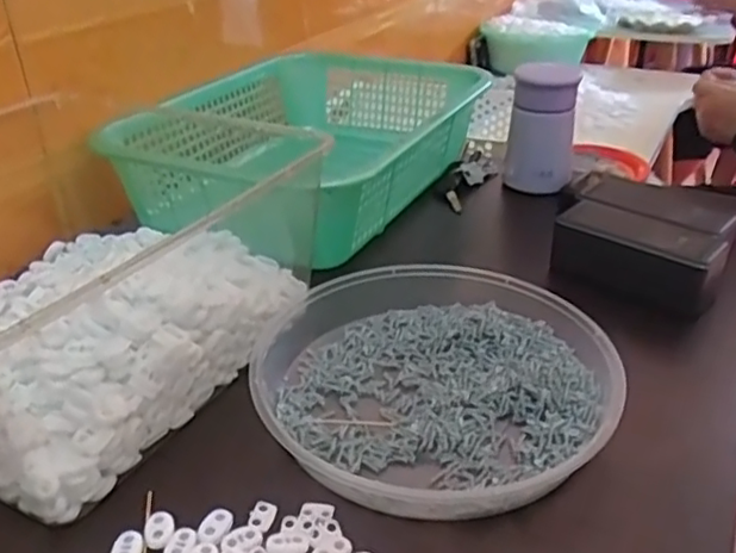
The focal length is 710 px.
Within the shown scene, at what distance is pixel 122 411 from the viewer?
0.411m

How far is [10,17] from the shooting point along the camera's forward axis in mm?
611

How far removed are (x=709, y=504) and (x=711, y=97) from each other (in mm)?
805

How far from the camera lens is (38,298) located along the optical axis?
551 mm

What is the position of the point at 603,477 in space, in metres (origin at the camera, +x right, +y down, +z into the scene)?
(0.140, 0.119, 0.424)

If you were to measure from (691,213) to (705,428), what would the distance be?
221 mm

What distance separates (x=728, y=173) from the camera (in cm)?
222.3

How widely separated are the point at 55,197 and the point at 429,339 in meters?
0.393

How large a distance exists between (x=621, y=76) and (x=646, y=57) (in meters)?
0.846

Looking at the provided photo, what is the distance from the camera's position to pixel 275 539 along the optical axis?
380mm

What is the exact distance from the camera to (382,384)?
49.7 cm

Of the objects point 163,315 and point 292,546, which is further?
point 163,315

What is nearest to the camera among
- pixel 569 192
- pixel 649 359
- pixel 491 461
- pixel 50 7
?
pixel 491 461

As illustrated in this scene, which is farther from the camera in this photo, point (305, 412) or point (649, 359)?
point (649, 359)

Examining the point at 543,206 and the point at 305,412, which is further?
the point at 543,206

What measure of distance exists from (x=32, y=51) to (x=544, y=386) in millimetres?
524

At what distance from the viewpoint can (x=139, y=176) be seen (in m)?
0.666

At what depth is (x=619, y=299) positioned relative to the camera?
59.0 centimetres

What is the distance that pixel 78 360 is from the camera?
432mm

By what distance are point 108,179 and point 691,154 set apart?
72.03 inches

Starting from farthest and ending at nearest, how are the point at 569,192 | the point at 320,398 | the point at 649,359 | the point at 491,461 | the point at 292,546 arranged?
the point at 569,192, the point at 649,359, the point at 320,398, the point at 491,461, the point at 292,546

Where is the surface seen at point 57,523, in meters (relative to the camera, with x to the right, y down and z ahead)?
(-0.173, 0.138, 0.398)

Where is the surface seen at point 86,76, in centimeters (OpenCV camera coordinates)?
(-27.7, -19.6, 70.4)
